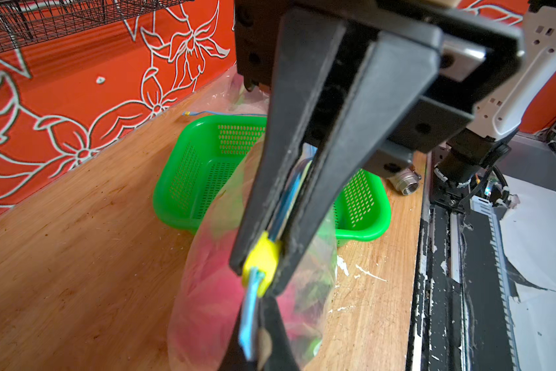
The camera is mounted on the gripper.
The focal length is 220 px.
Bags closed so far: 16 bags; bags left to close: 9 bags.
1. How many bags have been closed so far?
16 bags
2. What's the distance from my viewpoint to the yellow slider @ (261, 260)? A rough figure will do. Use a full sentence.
Judging by eye, the yellow slider @ (261, 260) is 63 millimetres from the camera.
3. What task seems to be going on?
The gripper seems to be handling a small yellow piece on a blue strip by a clear plastic bag.
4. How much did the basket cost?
Can't tell from the photo.
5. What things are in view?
A dark gripper, a small yellow piece with a blue strip, a clear plastic bag, a green basket, a wooden table and part of a white robot arm.
